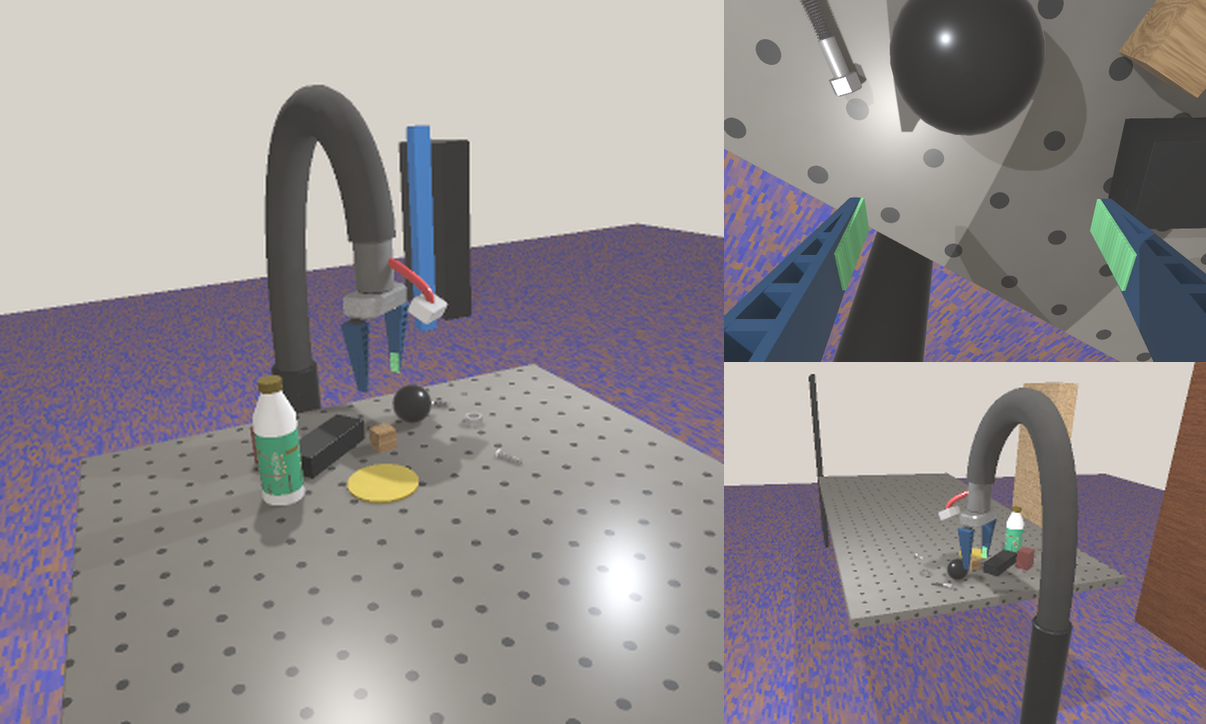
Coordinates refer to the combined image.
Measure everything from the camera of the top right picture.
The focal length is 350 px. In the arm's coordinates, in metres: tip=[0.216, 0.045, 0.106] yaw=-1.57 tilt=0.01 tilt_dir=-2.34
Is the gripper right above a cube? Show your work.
Cube: pixel (1172, 43)
Going straight down, the gripper lands at: (974, 149)
Gap right in the image: about 0.077 m
Gap up in the image: about 0.061 m
Image right, in the arm's axes = (cos(yaw), sin(yaw)) = (cos(-1.57), sin(-1.57)) = (0.001, -1.000)
Image up, in the arm's axes = (-sin(yaw), cos(yaw)) = (1.000, 0.001)
Move = gap right * image right + gap up * image up = 0.077 * (0.001, -1.000) + 0.061 * (1.000, 0.001) = (0.061, -0.077) m
Target = tip + move = (0.216, 0.045) + (0.061, -0.077) = (0.277, -0.032) m
Distance to move = sqrt(0.061^2 + (-0.077)^2) = 0.098 m
Lined up (within 0.02 m)? 0.098 >= 0.02, so no
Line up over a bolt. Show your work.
Bolt: pixel (831, 52)
Going straight down, the gripper lands at: (974, 149)
Gap right in the image: about -0.067 m
Gap up in the image: about 0.053 m
Image right, in the arm's axes = (cos(yaw), sin(yaw)) = (cos(-1.57), sin(-1.57)) = (0.001, -1.000)
Image up, in the arm's axes = (-sin(yaw), cos(yaw)) = (1.000, 0.001)
Move = gap right * image right + gap up * image up = -0.067 * (0.001, -1.000) + 0.053 * (1.000, 0.001) = (0.053, 0.067) m
Target = tip + move = (0.216, 0.045) + (0.053, 0.067) = (0.269, 0.112) m
Distance to move = sqrt(0.053^2 + 0.067^2) = 0.085 m
Lined up to begin with (within 0.02 m)? 0.085 >= 0.02, so no
